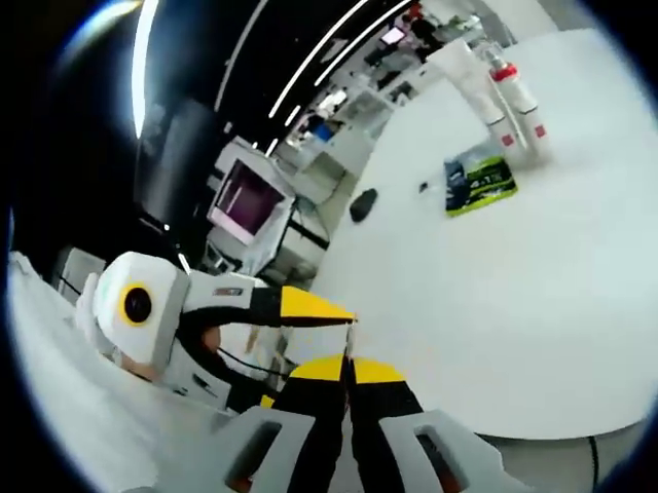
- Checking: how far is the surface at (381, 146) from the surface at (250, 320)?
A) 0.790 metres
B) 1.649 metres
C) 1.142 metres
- A
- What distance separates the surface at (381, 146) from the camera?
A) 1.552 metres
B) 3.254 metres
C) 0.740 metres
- C
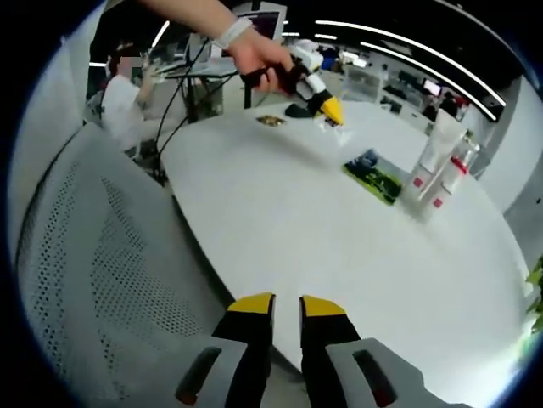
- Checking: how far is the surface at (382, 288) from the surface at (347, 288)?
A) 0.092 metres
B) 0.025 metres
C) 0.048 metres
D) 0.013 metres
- C
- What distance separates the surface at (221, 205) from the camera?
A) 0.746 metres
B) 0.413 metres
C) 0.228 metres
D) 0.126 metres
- C
